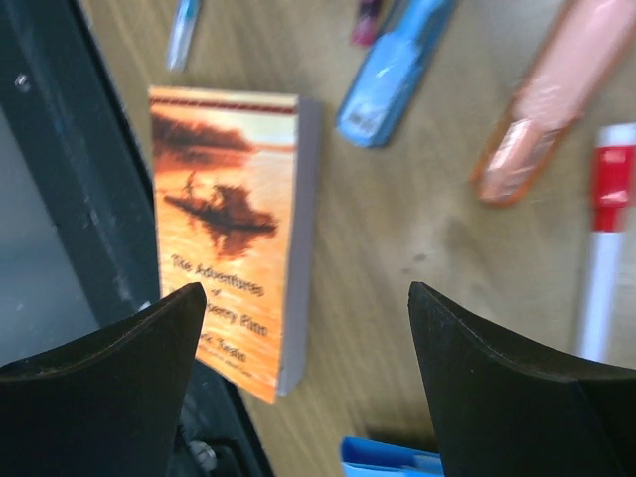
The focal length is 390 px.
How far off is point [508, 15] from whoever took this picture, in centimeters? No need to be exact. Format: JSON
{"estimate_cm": 16}

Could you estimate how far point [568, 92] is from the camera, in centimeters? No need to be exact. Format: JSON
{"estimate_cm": 14}

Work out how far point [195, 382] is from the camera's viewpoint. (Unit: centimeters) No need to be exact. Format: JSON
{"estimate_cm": 31}

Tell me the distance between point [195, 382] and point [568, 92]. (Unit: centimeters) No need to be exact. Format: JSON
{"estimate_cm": 31}

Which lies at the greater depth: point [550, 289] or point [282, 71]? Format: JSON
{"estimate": "point [282, 71]"}

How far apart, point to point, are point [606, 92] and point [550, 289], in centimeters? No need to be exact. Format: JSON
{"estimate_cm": 8}

